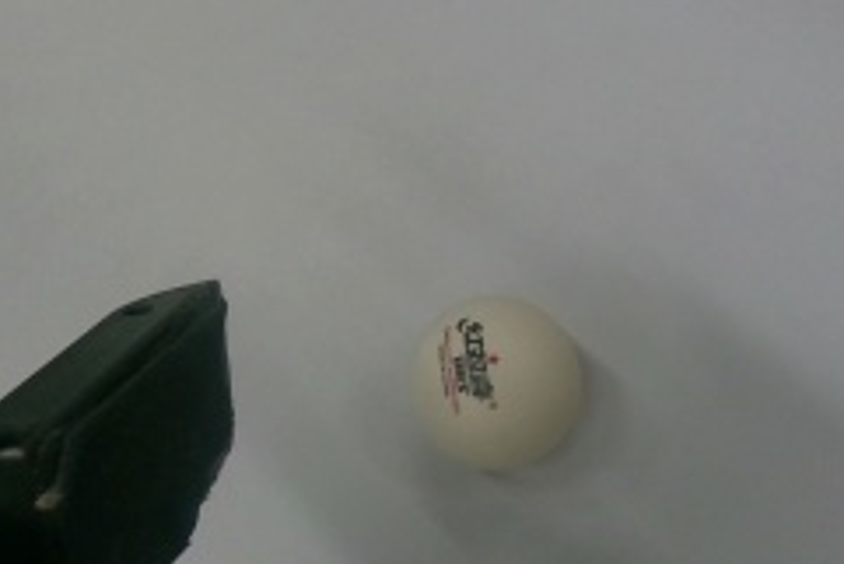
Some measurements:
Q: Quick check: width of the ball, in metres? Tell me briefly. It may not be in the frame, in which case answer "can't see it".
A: 0.037 metres
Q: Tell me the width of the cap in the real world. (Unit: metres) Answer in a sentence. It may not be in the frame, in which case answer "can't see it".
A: can't see it
